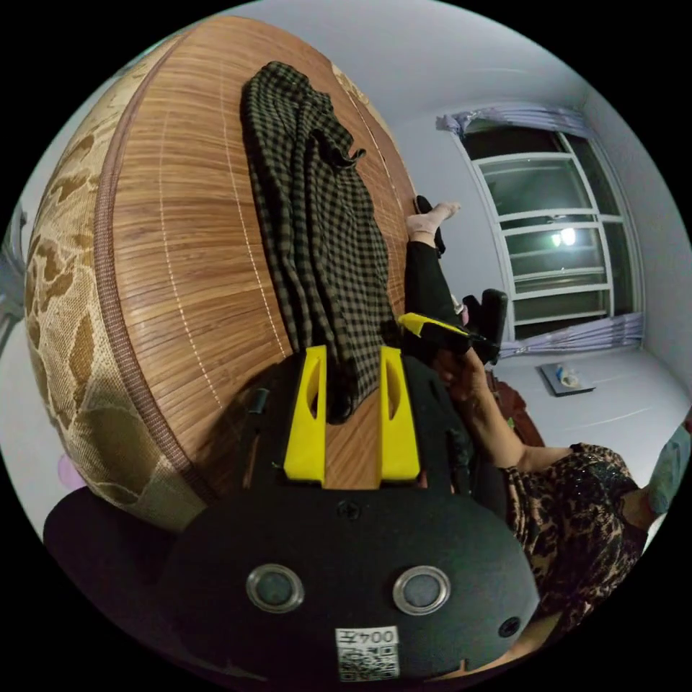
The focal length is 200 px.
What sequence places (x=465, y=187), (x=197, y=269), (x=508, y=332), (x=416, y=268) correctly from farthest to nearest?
(x=508, y=332), (x=465, y=187), (x=416, y=268), (x=197, y=269)

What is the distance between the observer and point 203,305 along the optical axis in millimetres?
124

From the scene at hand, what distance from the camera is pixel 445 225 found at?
1780 millimetres

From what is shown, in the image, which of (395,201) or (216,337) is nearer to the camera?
(216,337)

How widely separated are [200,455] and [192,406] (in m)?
0.035

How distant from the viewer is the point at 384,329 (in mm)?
354

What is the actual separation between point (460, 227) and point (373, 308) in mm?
2214

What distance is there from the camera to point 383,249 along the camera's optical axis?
1.288ft

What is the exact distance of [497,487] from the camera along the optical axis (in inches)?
10.21

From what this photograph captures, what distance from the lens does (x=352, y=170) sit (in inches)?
11.82

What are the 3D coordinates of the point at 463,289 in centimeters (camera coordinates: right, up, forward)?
(126.5, 69.3, 198.2)

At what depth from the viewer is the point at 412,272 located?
1.960ft

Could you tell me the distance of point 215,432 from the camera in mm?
121

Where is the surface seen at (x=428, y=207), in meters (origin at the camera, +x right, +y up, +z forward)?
(0.490, 0.884, 1.008)

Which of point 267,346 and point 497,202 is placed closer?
point 267,346

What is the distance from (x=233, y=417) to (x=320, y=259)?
0.176 metres

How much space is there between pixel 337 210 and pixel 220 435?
308mm

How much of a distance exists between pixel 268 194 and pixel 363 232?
20.1 centimetres

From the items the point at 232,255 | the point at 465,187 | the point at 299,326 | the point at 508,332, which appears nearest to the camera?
the point at 232,255

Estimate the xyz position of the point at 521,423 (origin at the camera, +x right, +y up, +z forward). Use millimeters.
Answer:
(1368, -564, 1201)

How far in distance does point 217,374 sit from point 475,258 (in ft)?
8.014

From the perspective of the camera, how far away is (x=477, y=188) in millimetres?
1490

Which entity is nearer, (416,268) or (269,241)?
(269,241)
